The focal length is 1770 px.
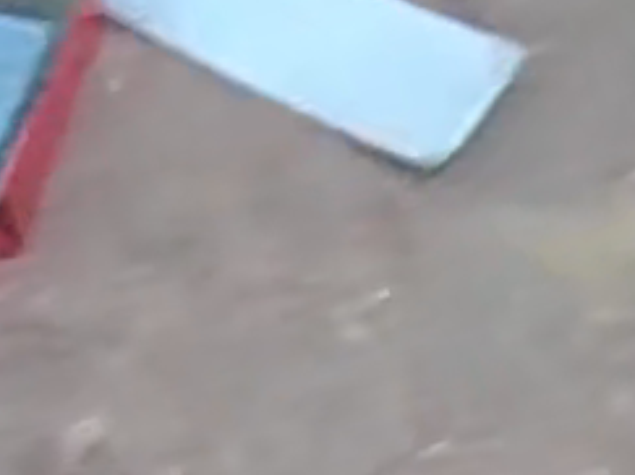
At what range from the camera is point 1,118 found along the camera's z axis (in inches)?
26.67

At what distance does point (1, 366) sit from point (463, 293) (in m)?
0.172

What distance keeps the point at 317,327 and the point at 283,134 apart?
8.2cm

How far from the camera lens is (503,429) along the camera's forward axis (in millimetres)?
636

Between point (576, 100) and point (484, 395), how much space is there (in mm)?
132

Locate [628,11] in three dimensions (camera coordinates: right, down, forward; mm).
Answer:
(125, -91, 731)

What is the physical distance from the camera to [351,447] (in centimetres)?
63.0

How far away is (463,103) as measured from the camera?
684 millimetres

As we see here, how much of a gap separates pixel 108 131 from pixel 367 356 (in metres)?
0.135

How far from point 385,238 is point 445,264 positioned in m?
0.024

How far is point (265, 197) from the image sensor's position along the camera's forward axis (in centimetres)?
67.6

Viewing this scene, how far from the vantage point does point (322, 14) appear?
697 mm

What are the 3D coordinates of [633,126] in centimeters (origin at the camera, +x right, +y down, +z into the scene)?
(12.1, -4.3, 69.8)

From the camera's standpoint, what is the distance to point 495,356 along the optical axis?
2.133 ft

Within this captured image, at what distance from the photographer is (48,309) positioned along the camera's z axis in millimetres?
652

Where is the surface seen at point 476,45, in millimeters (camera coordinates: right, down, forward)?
(60, -74, 687)

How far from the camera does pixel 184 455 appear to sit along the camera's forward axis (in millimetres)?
627
